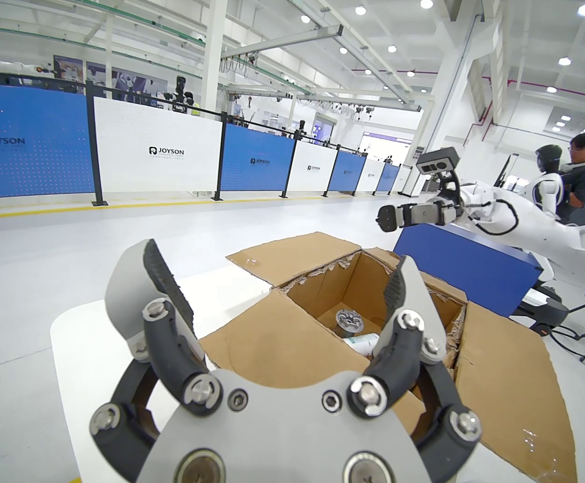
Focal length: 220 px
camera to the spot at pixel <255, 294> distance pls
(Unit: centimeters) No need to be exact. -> That's 55 centimeters.
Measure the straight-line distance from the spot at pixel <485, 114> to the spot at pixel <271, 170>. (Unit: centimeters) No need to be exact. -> ~1008 centimeters
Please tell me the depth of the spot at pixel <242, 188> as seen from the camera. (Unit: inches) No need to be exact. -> About 139 inches from the camera.
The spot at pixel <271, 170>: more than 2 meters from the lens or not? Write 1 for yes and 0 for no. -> 1
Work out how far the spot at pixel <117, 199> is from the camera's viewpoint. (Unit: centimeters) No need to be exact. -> 244 centimeters, roughly.
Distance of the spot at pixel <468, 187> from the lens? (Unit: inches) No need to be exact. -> Somewhere near 20 inches.
